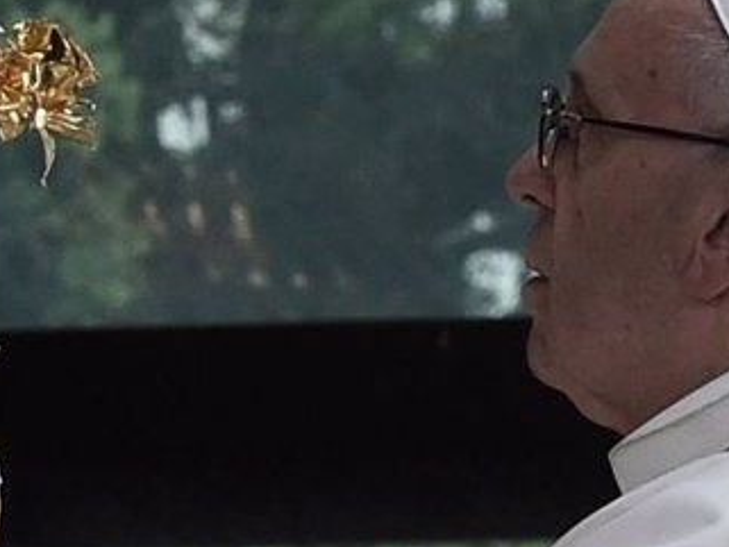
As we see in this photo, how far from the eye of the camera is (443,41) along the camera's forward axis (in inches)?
500

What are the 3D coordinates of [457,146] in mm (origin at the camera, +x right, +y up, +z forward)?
(161, 219, 12684)

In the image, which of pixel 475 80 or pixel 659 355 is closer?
pixel 659 355

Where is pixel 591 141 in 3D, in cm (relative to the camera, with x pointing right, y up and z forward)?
(17, 10, 539)

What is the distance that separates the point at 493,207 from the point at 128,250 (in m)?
0.64

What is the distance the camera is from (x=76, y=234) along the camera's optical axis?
12642mm

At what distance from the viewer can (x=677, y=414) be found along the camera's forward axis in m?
5.29

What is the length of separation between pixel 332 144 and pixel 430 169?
0.59 feet

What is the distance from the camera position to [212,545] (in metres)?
12.4

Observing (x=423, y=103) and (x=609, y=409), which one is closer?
(x=609, y=409)

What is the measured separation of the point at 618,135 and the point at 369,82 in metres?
7.37

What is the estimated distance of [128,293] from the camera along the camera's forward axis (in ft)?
41.6

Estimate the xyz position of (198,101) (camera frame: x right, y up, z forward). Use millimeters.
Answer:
(-289, 301, 12802)

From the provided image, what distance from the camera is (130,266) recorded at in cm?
1270

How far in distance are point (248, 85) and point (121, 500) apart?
862 millimetres

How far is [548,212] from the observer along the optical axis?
5475 mm

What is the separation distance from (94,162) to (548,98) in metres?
7.22

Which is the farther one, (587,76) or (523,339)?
(523,339)

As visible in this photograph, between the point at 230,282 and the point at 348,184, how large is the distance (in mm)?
266

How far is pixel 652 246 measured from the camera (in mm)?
5297

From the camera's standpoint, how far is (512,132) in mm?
12654
